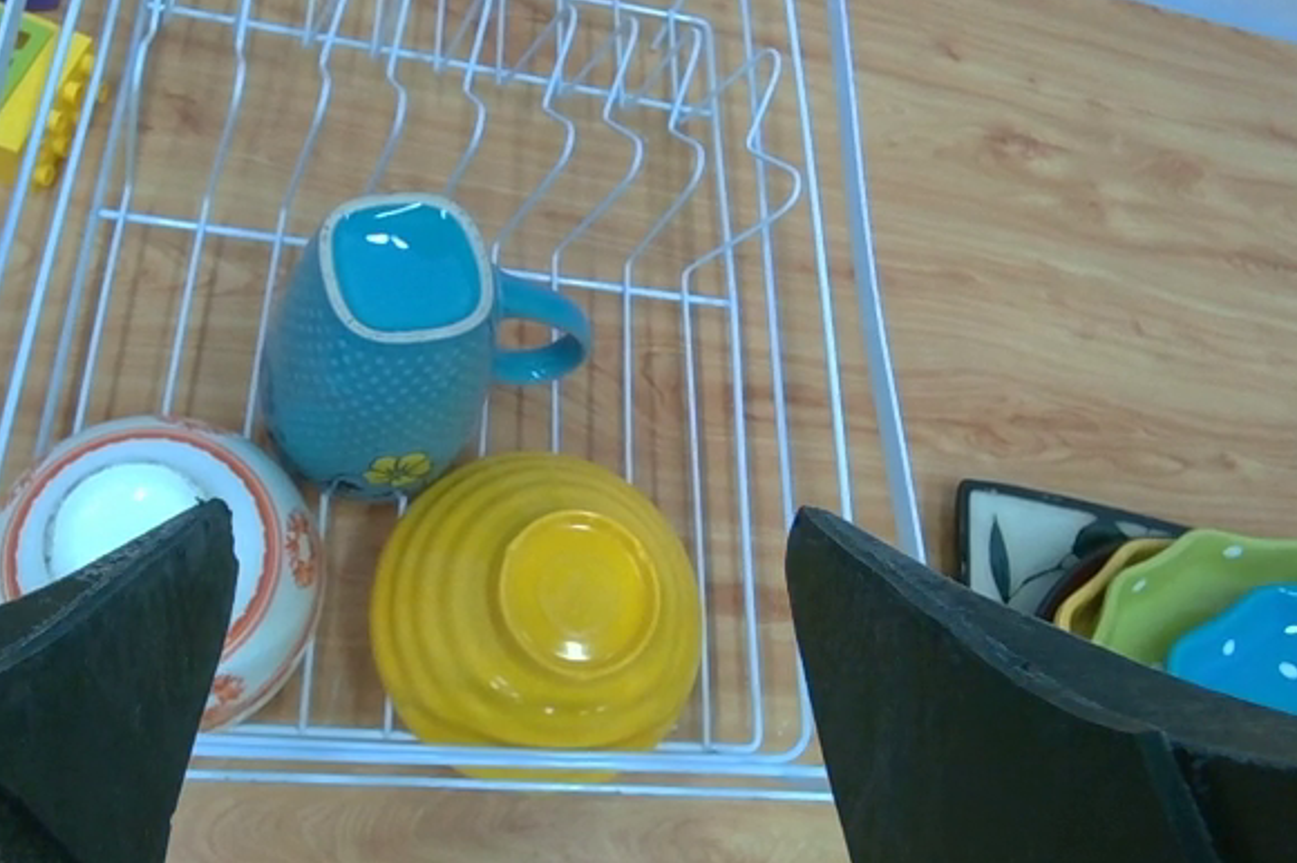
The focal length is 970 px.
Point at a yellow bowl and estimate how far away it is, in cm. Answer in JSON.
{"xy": [537, 620], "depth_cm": 30.8}
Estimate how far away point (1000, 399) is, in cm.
48.7
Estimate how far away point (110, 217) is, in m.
0.396
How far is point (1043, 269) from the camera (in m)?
0.529
